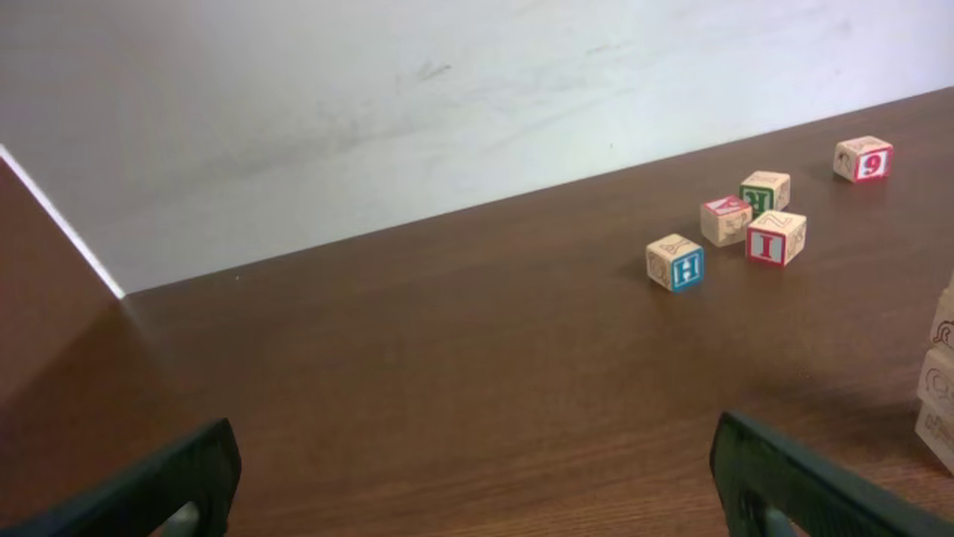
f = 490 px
The gap between the jaw tips and the block at <674, 254> is about 12.6 inches.
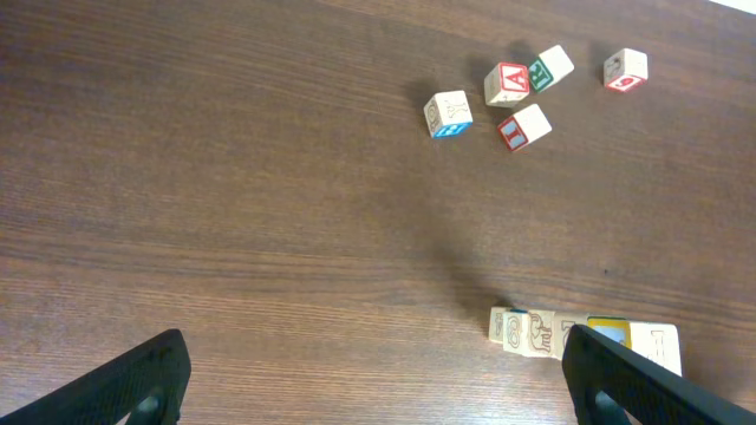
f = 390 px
The gap between the jaw tips and the block at <447, 108> is about 11.1 inches.
